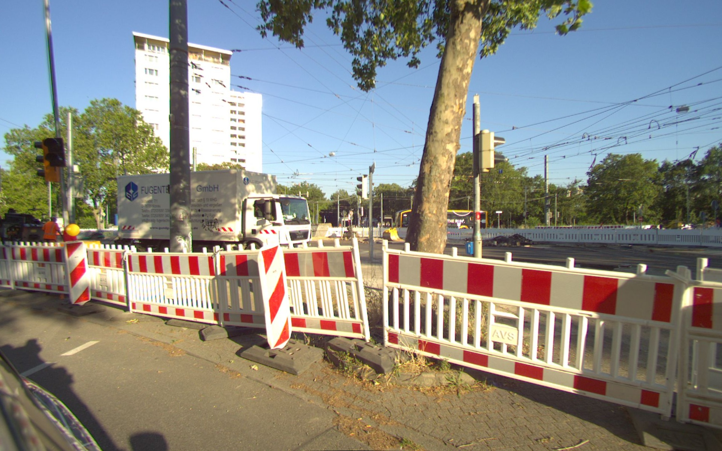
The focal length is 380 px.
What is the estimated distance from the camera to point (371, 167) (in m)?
13.6

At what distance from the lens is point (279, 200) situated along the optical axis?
13.0 m

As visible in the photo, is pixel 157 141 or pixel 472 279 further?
pixel 157 141

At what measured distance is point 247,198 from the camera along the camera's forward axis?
13907mm

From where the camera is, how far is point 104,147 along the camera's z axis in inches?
1929

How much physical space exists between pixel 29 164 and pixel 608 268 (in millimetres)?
59073

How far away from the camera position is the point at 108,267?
634 cm

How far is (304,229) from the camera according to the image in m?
14.1

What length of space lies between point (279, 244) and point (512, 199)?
71389mm

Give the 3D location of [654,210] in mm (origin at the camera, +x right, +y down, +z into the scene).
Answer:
(59870, -2613, 75104)

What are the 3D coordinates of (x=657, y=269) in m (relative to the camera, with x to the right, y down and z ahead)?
(9.24, 1.35, 11.46)

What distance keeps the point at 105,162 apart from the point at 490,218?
174 ft

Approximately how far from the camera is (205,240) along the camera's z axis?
45.4ft

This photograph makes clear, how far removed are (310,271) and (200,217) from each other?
5.27 metres

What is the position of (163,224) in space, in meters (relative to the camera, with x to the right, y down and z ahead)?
(-7.45, -0.01, 14.57)

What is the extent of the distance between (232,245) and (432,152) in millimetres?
11580

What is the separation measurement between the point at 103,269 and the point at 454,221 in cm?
4518

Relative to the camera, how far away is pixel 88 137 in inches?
2045

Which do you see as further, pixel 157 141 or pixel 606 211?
pixel 606 211

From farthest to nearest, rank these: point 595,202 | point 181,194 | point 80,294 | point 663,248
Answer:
point 595,202, point 663,248, point 181,194, point 80,294

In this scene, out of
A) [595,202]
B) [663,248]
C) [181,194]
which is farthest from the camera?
[595,202]

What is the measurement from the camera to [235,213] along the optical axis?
13.3 m
